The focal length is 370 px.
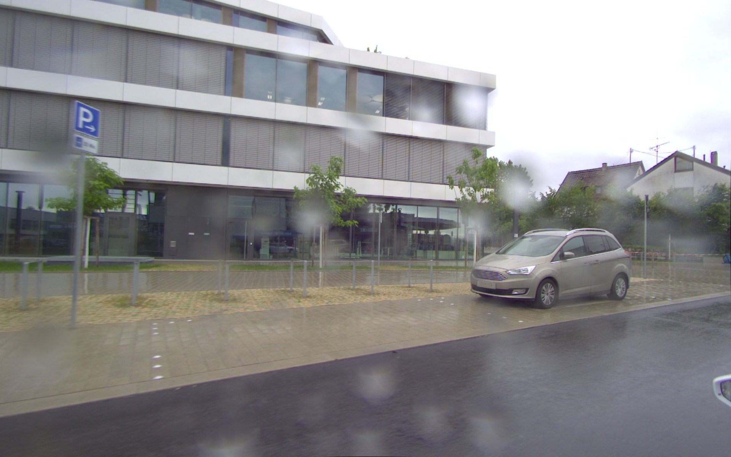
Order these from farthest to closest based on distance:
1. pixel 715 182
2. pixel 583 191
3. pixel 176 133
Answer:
pixel 583 191, pixel 715 182, pixel 176 133

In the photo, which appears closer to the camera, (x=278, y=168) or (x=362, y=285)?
(x=362, y=285)

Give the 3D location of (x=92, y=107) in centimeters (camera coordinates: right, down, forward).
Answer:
(-419, -180, 569)

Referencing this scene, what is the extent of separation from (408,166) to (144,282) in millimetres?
19701

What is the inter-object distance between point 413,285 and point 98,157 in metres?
7.54

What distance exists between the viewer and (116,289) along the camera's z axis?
8.69 m

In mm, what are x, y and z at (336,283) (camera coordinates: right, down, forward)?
(-870, 1382, 10364)

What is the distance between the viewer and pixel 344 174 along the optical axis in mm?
24995

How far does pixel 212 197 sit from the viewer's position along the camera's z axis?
78.0 feet

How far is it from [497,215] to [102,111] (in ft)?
201

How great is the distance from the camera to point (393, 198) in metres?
26.6

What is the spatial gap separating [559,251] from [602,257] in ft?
5.01

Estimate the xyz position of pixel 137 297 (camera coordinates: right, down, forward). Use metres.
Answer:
(-4.77, 1.31, 7.74)

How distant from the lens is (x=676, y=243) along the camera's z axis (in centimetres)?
3235

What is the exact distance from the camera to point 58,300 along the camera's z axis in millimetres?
7295

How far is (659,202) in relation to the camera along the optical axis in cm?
3089

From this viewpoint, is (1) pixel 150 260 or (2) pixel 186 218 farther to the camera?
(2) pixel 186 218

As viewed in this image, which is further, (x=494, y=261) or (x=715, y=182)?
(x=715, y=182)

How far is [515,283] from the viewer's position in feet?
25.1

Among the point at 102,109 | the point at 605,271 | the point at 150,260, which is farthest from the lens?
the point at 150,260

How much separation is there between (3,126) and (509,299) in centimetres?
2634

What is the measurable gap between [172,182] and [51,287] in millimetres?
15800

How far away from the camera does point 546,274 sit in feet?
26.3
